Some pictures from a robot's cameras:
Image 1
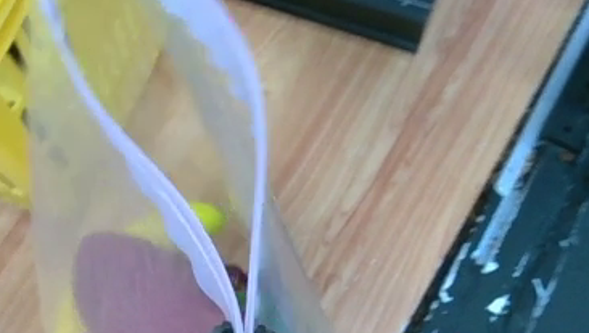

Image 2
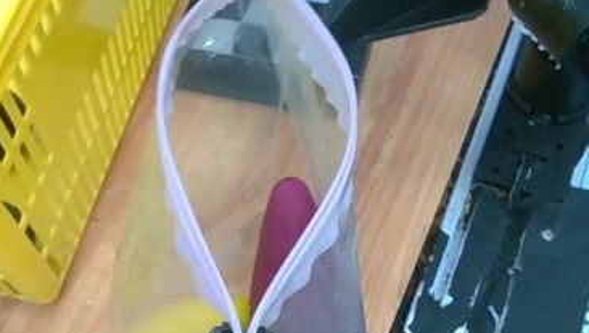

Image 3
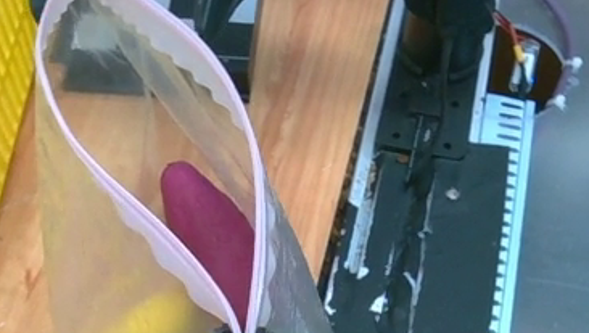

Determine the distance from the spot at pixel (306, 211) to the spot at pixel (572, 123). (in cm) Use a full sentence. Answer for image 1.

distance from the spot at pixel (306, 211) to the spot at pixel (572, 123) is roughly 19.9 cm

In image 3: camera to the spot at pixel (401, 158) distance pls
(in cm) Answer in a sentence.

The distance between the camera and the spot at pixel (401, 158) comes out to 55.0 cm.

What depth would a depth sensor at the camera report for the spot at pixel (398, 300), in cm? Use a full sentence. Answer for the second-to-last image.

The camera sees the spot at pixel (398, 300) at a depth of 50.0 cm.

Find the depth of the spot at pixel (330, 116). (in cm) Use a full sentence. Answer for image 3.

From where the picture was taken, the spot at pixel (330, 116) is about 57.1 cm away.

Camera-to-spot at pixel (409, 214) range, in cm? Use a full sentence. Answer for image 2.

The distance from the camera to the spot at pixel (409, 214) is 53.9 cm.

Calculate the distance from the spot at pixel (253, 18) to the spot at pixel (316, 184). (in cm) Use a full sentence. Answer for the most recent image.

The actual distance between the spot at pixel (253, 18) and the spot at pixel (316, 184) is close to 14.5 cm.

